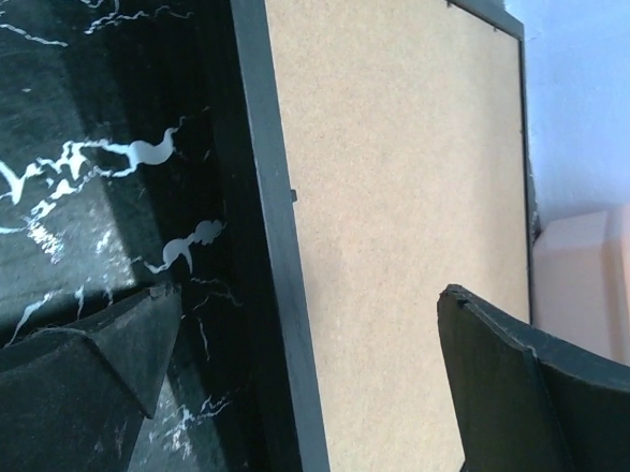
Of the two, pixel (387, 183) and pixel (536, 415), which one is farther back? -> Pixel (387, 183) is deeper.
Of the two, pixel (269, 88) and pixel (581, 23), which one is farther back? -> Pixel (581, 23) is deeper.
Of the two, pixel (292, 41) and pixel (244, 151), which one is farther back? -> Pixel (292, 41) is deeper.
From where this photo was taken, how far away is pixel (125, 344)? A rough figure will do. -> The camera is 11 cm from pixel (125, 344).
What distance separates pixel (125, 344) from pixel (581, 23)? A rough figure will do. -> Somewhere around 70 cm.
